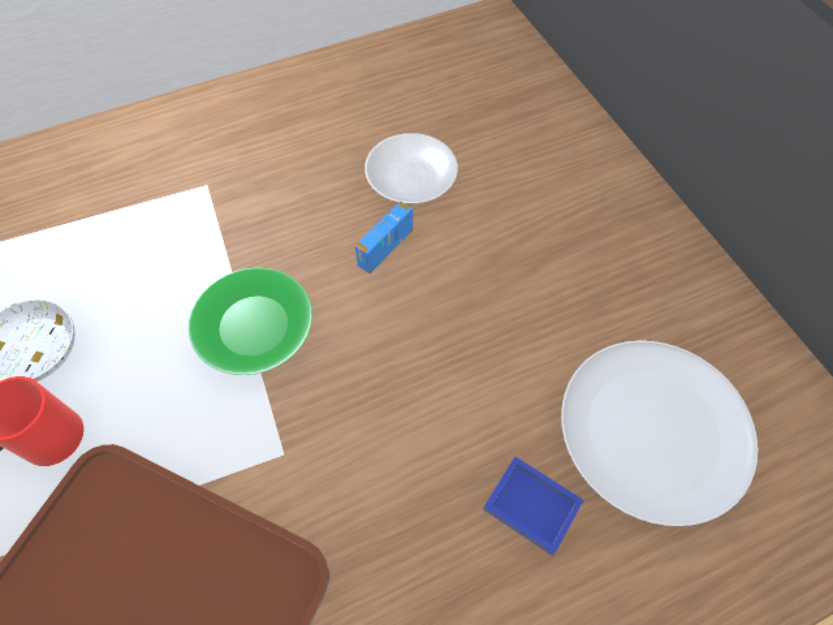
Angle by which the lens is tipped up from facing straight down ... 30 degrees
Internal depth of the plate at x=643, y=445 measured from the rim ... 0.6 inches
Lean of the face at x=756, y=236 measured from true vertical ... 0 degrees
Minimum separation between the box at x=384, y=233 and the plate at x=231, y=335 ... 3.2 inches
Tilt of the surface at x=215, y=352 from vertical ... 61 degrees
